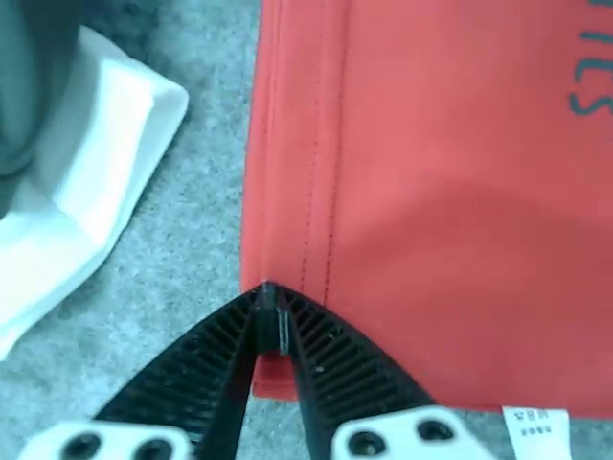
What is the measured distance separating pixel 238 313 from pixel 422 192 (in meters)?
0.057

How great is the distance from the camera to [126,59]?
110 millimetres

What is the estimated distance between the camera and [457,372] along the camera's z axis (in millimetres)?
122

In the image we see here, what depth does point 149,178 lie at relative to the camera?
122 mm

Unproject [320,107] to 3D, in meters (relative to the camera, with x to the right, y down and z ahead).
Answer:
(0.006, -0.031, 0.115)

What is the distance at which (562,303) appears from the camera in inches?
4.63

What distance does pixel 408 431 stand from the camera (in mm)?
74

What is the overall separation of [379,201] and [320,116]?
2.8cm

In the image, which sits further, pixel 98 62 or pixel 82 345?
pixel 82 345

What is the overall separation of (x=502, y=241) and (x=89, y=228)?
11.2 centimetres

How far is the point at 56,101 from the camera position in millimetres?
101

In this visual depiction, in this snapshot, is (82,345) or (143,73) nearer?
(143,73)

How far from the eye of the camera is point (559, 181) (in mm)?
113

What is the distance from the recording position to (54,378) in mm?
131

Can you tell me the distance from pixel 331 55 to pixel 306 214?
0.042 m

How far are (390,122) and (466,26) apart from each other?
0.098 feet

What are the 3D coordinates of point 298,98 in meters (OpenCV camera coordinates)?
(0.000, -0.034, 0.115)

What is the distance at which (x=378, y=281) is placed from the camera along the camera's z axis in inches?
4.70

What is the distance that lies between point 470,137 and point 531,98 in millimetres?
18

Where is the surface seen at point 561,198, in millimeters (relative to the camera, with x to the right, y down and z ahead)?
(69, -7, 114)
